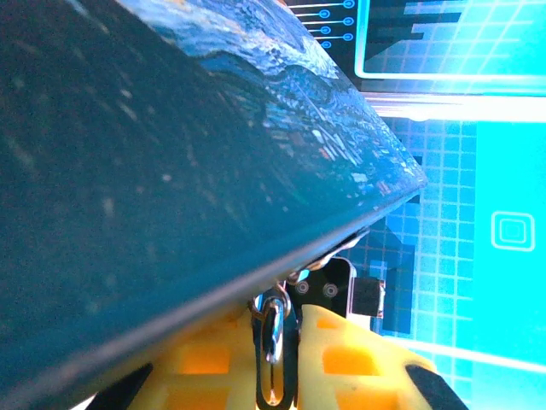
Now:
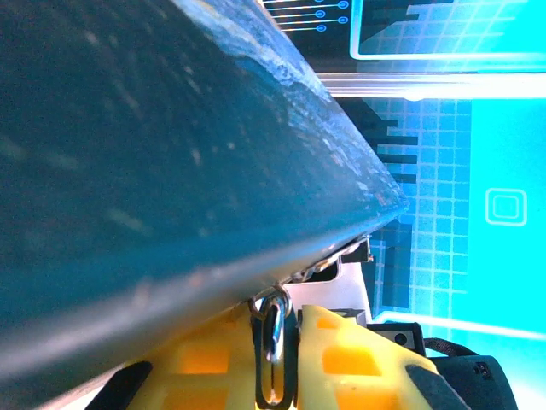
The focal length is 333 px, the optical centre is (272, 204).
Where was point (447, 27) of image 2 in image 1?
[452, 47]
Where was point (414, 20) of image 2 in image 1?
[419, 39]
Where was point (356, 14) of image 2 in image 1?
[361, 31]
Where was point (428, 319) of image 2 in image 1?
[431, 347]
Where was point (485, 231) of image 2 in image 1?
[491, 255]
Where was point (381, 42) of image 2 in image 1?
[386, 60]
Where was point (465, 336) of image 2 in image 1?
[470, 366]
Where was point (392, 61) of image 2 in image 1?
[397, 81]
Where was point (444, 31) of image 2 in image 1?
[449, 51]
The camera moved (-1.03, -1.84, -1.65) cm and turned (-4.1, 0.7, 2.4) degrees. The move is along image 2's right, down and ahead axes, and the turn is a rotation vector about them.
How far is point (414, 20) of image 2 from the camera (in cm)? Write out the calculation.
Same point in image 1: (419, 39)
Lens distortion: small
Corrected for the turn = (419, 39) rotated by (4.1, -0.7, -2.4) degrees = (412, 3)
Shift in y = 3 - 20 = -17 px
Pixels from centre = 3 - 204 = -201 px
Depth = (focal length * move down - pixels from centre * move ahead) / shift = (333 * (-1.84) - (-201) * (-1.65)) / (-17) = (-612.72 - 331.65) / (-17) = -944.37 / (-17) = 55.6 cm
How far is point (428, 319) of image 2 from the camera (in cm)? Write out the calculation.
Same point in image 1: (431, 347)
Lens distortion: small
Corrected for the turn = (431, 347) rotated by (4.1, -0.7, -2.4) degrees = (427, 312)
Shift in y = 312 - 319 = -7 px, too small to triangulate
Depth ≈ 66.6 cm
